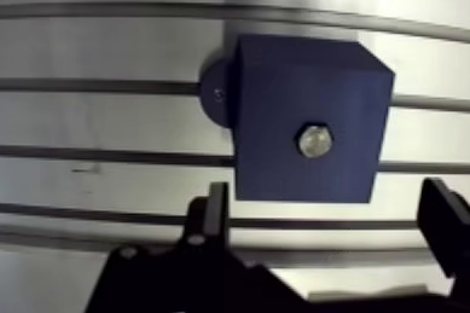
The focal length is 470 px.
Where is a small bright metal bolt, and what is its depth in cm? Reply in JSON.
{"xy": [314, 137], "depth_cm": 22.8}
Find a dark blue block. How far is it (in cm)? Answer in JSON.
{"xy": [314, 81], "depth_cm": 21.9}
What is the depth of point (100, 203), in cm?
32.3
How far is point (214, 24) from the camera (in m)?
0.274
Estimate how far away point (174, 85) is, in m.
0.295
